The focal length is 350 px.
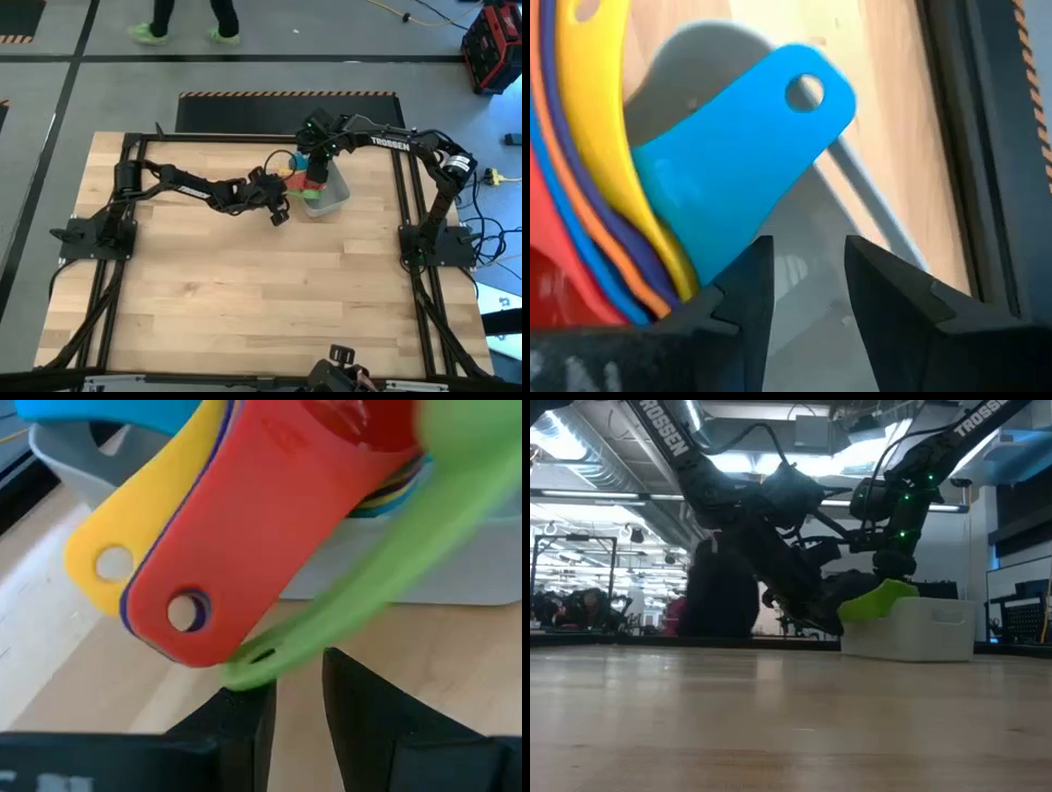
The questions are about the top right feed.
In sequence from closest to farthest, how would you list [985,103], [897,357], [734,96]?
[897,357] < [734,96] < [985,103]

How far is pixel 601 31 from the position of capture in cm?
9.1

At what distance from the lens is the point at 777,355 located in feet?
0.623

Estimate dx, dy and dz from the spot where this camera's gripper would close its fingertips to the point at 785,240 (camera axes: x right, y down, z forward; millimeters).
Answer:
(-8, 5, 79)

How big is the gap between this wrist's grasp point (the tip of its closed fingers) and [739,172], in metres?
0.035

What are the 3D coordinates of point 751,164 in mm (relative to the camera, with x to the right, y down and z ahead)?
(-11, -8, 93)

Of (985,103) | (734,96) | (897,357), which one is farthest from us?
(985,103)

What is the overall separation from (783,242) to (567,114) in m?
0.124

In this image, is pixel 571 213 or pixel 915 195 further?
pixel 915 195

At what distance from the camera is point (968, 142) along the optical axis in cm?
18.6

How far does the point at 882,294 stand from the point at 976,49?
6.34 inches

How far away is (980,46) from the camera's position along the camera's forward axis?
18.4 cm

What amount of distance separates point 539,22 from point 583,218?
0.177 ft

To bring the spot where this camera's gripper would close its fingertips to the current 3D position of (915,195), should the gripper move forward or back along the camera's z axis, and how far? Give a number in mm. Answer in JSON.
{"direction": "forward", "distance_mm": 89}

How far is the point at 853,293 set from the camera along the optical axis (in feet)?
0.314

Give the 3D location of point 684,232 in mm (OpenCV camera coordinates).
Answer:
(-28, 10, 91)

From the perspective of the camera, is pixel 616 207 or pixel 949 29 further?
pixel 949 29

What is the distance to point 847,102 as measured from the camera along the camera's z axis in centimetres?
9.5

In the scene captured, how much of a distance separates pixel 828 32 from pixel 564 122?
14.4 cm

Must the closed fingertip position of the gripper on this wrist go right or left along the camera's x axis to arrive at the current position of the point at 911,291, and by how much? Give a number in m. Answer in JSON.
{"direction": "right", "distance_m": 0.019}

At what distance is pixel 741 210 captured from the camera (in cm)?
9.2

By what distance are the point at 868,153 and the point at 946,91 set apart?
5.4cm

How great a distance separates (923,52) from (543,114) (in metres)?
0.186

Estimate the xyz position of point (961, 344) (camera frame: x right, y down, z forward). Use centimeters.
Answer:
(2.6, 2.2, 5.4)

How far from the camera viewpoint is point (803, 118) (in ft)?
0.305

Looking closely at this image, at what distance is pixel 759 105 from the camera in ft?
0.306

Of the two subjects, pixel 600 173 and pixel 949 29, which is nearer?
pixel 600 173
